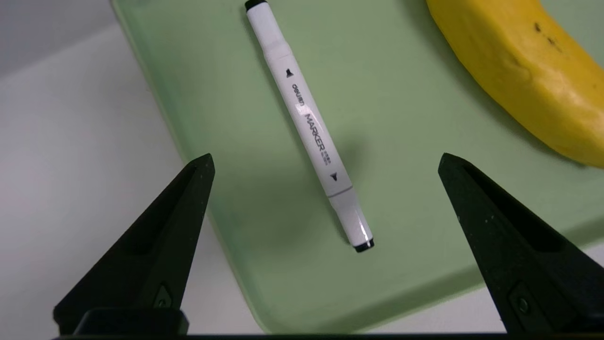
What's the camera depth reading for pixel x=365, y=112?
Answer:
18.0 cm
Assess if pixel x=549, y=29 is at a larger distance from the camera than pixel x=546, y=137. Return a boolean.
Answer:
False
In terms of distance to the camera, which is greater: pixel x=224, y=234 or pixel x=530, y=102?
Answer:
Pixel x=224, y=234
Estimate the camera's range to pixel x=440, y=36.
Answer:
17.4 cm
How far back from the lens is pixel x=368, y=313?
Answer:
18.9 cm
